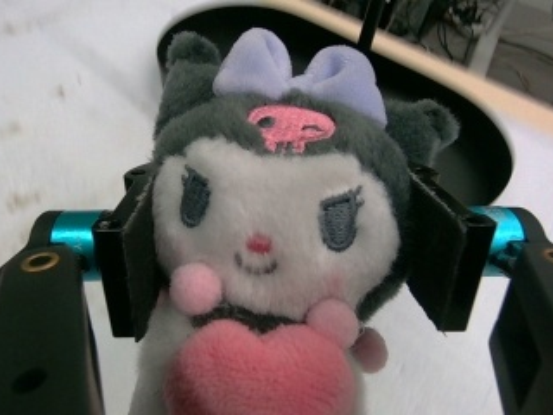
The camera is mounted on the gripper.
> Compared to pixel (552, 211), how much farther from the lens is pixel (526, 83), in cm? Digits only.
131.4
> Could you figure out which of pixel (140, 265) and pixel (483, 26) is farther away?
pixel (483, 26)
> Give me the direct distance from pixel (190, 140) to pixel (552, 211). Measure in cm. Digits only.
29.9
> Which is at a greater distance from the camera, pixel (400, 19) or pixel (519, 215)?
pixel (400, 19)
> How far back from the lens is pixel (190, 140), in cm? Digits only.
8.5
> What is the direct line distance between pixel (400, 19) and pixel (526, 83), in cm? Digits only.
57.2
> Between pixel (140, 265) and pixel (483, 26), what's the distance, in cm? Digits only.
212.7
